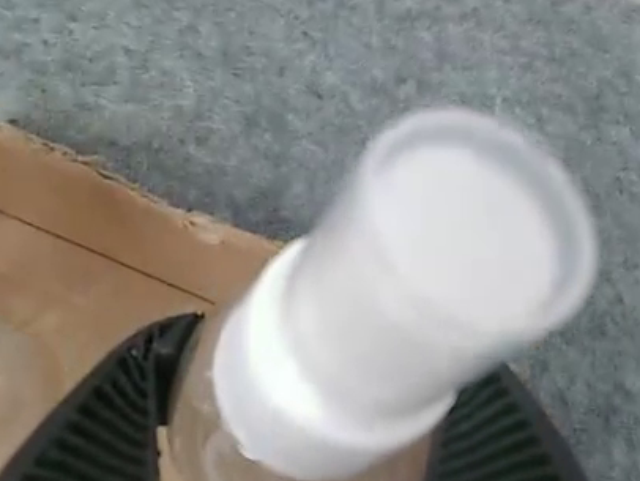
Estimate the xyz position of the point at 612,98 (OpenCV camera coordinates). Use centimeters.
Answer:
(14.2, -6.9, 34.2)

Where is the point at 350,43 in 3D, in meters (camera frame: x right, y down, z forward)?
(0.015, -0.094, 0.335)

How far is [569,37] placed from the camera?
0.354m

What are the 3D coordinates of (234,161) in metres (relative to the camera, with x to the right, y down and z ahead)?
(-0.037, -0.034, 0.308)

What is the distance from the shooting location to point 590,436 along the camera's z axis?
0.271 meters

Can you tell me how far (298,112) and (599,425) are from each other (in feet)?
0.587

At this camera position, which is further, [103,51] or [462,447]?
[103,51]

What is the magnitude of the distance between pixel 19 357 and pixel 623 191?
256 mm

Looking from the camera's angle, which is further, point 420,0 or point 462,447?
point 420,0

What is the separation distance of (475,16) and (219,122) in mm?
141

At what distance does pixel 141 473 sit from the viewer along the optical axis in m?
0.093

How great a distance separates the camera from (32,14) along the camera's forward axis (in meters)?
0.323

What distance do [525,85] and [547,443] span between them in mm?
275

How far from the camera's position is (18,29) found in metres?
0.320

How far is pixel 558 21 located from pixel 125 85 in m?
0.216

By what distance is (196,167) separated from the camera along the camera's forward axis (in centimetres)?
30.6

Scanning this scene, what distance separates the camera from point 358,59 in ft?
1.093

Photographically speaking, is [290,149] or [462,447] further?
[290,149]

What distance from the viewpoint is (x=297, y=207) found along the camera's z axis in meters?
0.304

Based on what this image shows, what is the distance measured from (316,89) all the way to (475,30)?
89mm

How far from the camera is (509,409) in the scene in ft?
0.339
